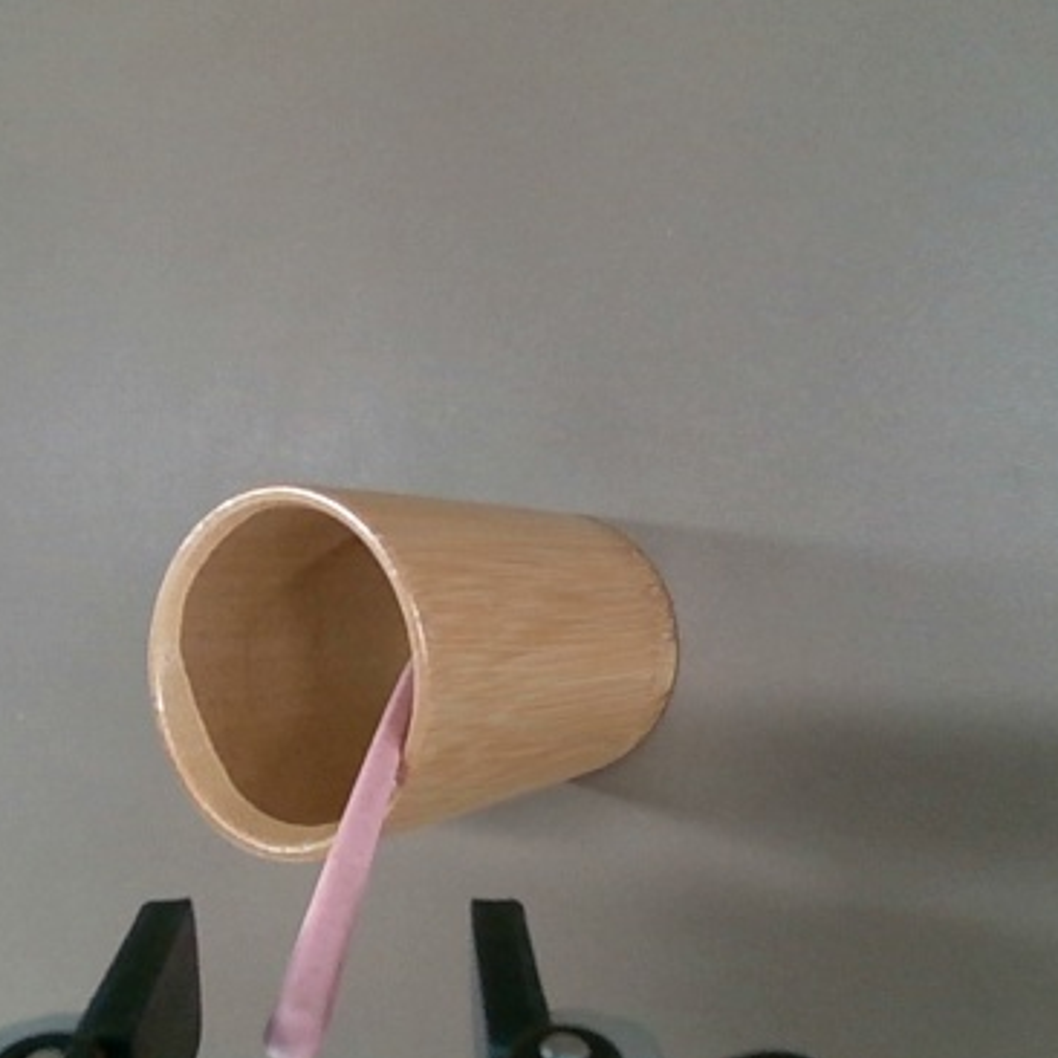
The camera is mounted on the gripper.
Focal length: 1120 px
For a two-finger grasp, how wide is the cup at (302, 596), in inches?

Approximately 3.0 inches

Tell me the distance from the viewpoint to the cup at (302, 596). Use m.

Approximately 0.310 meters

